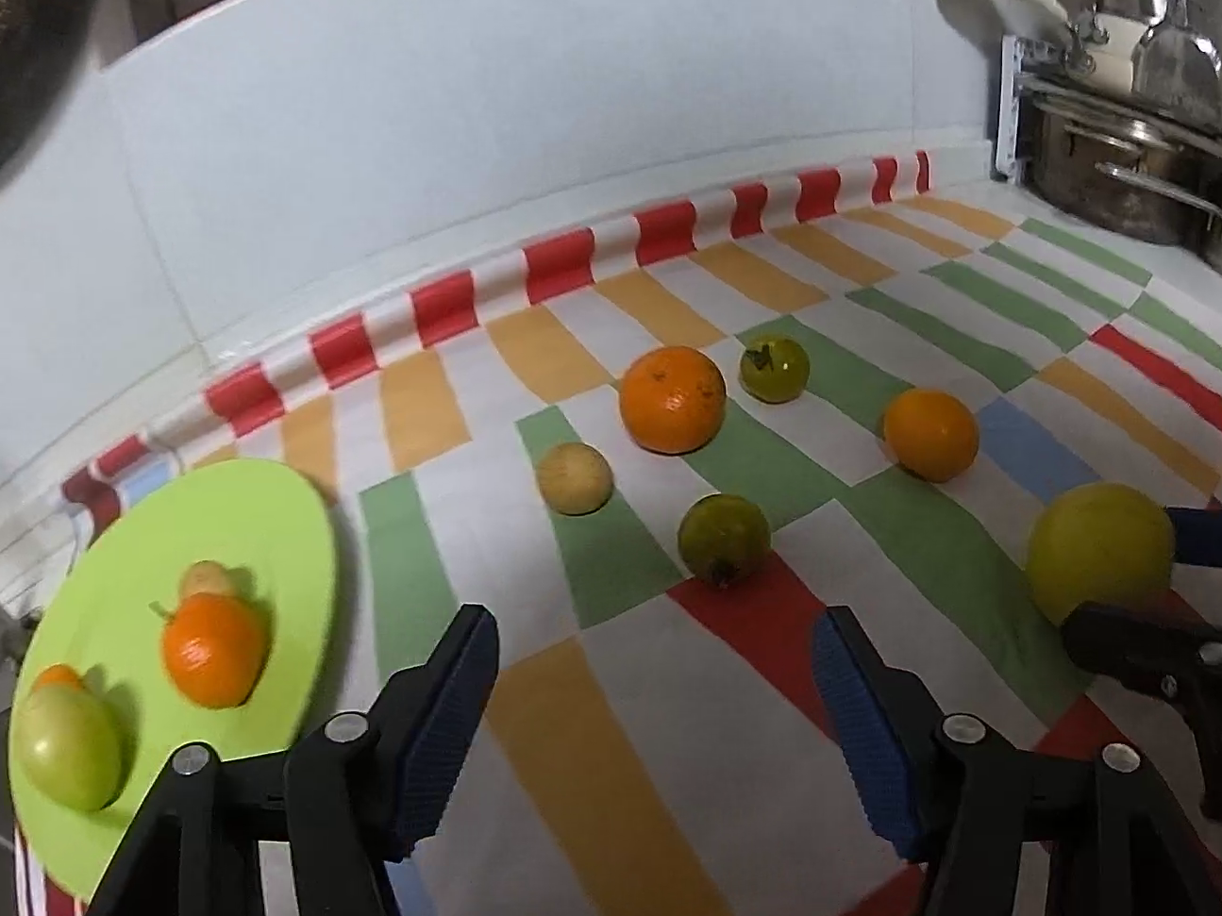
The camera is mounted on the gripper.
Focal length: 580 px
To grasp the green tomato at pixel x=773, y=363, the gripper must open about 1.2 inches.
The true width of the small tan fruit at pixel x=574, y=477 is 1.1 inches.
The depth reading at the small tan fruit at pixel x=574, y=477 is 7.9 inches.
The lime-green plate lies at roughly 8.4 inches from the camera.
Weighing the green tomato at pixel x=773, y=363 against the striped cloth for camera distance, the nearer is the striped cloth.
